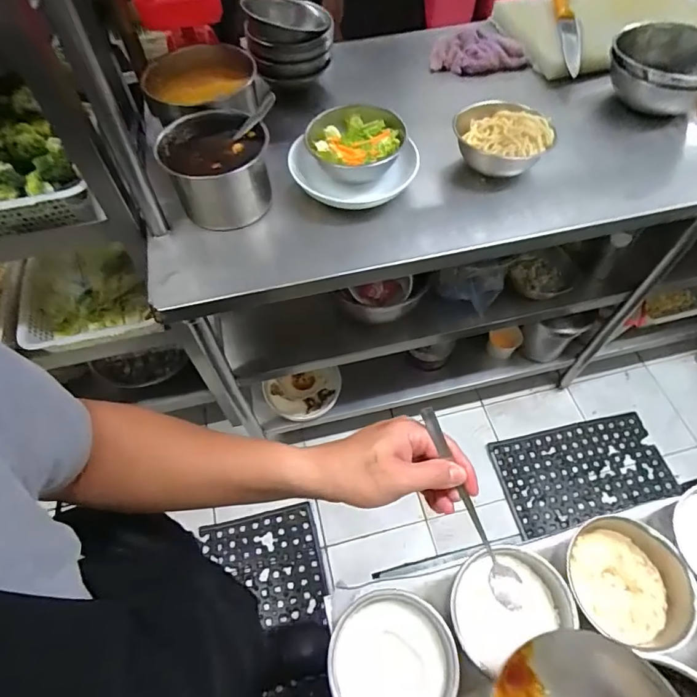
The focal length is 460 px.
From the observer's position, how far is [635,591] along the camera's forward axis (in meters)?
0.499

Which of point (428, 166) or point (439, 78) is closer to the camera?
point (428, 166)

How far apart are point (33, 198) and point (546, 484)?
1458mm

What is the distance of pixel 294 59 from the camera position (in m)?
0.931

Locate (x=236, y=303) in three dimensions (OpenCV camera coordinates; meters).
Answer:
(-0.179, -0.072, 0.736)

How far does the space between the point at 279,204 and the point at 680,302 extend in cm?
137.3

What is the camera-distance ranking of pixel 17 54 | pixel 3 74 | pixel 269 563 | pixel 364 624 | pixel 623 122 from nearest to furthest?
1. pixel 364 624
2. pixel 17 54
3. pixel 3 74
4. pixel 623 122
5. pixel 269 563

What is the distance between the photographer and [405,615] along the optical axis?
0.470m

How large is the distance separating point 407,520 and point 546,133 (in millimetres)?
1063

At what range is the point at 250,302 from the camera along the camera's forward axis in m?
0.739

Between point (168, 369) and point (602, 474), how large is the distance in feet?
4.432

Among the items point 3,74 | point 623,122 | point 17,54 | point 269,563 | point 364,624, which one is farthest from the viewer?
point 269,563

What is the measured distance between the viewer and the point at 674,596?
497mm

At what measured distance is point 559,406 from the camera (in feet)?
5.116

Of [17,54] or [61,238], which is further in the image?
[61,238]

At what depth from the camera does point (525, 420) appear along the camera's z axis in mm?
1526

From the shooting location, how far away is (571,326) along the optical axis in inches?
50.88

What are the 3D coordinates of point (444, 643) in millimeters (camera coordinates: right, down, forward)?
(93, 285, 447)

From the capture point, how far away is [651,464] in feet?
4.753

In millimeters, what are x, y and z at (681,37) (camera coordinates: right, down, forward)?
(647, -603, 897)

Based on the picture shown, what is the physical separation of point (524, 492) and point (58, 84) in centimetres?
145.4

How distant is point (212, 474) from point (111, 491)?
0.089 m

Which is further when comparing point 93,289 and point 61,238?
point 93,289
